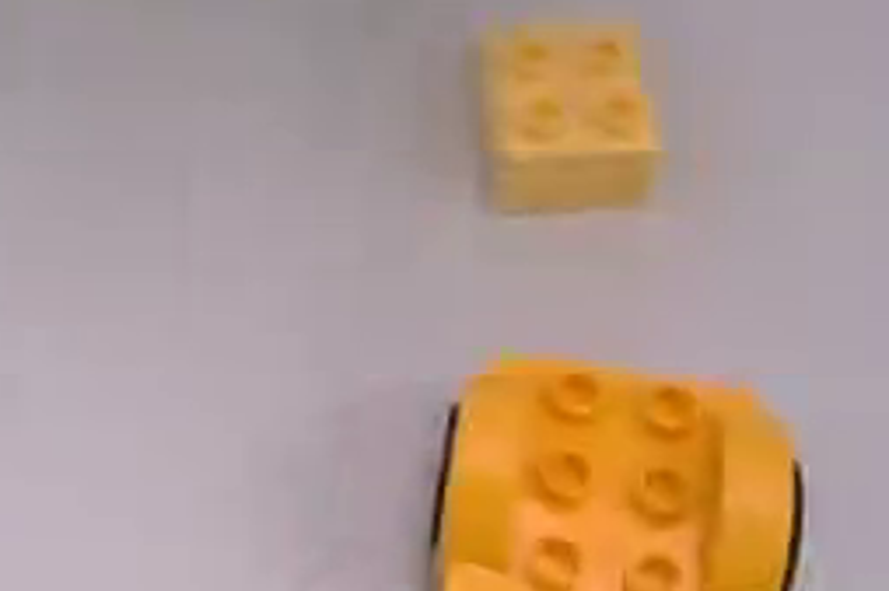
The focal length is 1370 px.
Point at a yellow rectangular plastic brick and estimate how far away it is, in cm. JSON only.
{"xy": [572, 141], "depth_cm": 28.1}
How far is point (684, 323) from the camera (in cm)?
27.6
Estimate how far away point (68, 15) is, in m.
0.332
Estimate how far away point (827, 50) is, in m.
0.319
